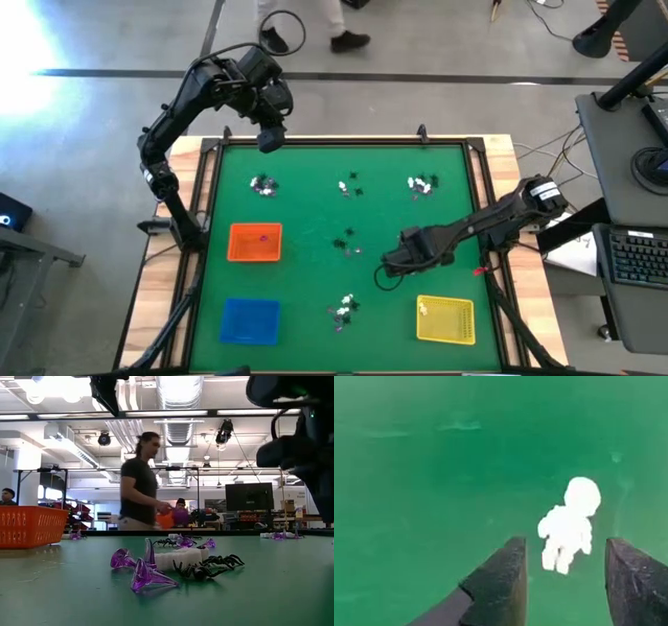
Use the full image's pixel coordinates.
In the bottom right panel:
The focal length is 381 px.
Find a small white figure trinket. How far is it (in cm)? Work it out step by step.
Pixel: (568, 534)
Endpoints: (540, 519), (593, 529)
Size in the image = sqrt((593 - 540)^2 + (529 - 519)^2) = 54 px
Real size ≈ 2.1 cm
Distance = focal length * real size / size in the image = 381 * 2.1 / 54 = 14.8 cm
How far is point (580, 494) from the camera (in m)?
0.141
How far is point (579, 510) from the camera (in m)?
0.143
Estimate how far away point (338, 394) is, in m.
0.127
